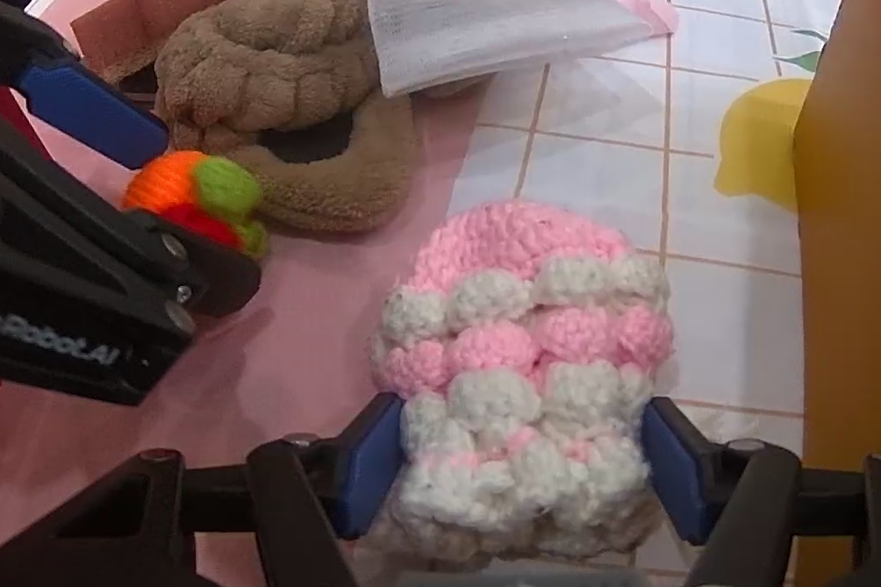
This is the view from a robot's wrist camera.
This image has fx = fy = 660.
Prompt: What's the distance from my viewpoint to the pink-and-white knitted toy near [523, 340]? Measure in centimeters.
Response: roughly 13.9 cm

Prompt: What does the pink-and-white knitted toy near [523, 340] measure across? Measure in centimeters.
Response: roughly 6.1 cm

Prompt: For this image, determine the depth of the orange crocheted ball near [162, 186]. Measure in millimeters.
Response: roughly 160 mm

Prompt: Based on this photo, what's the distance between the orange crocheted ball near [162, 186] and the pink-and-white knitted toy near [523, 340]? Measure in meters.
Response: roughly 0.107 m

